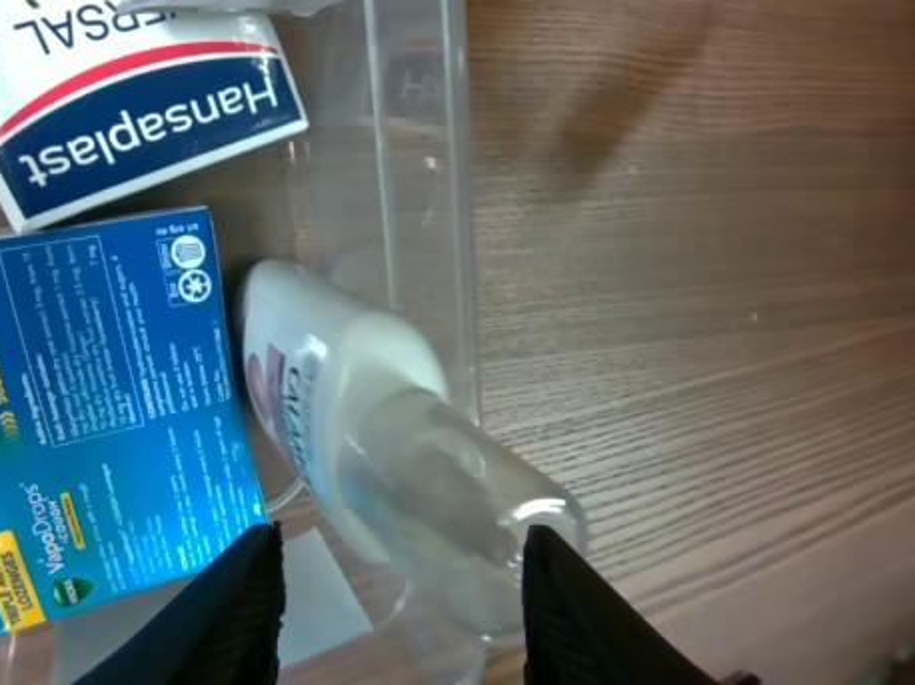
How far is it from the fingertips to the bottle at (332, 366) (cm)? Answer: 5.2 centimetres.
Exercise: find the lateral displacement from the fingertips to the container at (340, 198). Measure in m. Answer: 0.022 metres left.
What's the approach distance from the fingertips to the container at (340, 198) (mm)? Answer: 151 millimetres.
